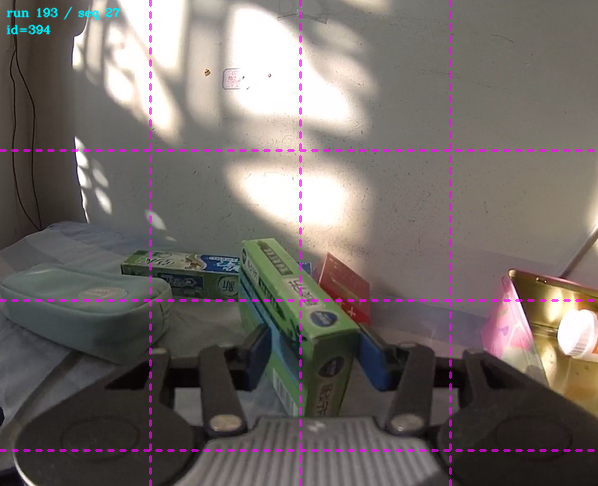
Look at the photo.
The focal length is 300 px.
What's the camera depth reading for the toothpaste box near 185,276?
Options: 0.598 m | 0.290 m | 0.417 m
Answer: 0.290 m
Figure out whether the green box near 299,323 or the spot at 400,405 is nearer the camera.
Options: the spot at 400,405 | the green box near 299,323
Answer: the spot at 400,405
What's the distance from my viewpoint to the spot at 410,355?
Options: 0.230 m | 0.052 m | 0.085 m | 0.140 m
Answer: 0.085 m
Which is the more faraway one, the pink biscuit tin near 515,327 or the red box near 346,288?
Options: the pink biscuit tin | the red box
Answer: the red box
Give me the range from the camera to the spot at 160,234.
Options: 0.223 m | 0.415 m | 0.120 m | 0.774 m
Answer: 0.415 m
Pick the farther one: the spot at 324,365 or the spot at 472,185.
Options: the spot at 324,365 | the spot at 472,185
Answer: the spot at 472,185
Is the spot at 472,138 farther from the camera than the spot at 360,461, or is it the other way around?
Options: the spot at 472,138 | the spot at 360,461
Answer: the spot at 472,138
